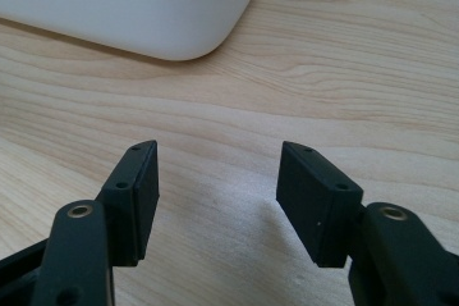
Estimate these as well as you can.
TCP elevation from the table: 0.6 in
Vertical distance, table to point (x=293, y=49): 0.0 in
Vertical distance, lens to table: 4.6 in
